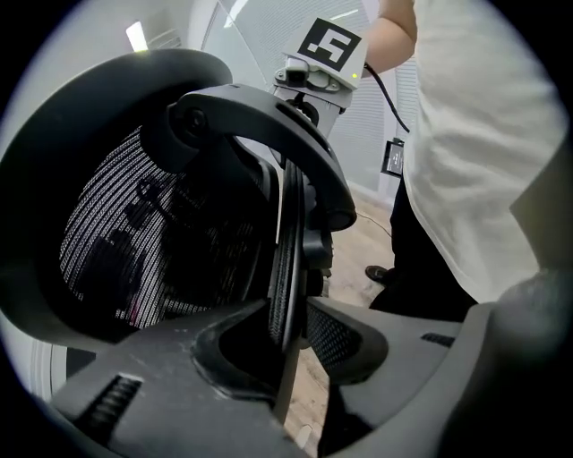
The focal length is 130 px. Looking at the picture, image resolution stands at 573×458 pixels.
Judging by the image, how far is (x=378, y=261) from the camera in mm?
946

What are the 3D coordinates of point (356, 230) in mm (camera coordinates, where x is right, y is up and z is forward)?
(630, -10, 1141)

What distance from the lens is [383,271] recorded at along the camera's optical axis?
841 mm

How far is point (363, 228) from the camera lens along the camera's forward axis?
3.696ft

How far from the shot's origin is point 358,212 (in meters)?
1.219

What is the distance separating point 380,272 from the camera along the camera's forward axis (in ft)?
2.768

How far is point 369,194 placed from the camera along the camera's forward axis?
1.207 metres

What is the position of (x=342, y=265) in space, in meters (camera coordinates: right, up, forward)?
(0.448, -0.293, 1.028)

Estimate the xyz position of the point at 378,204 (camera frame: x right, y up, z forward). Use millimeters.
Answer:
(890, 243, 1160)

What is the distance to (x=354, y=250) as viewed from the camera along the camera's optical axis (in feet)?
3.470

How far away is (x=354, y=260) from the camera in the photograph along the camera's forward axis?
1.015 metres

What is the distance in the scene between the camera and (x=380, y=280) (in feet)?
2.762
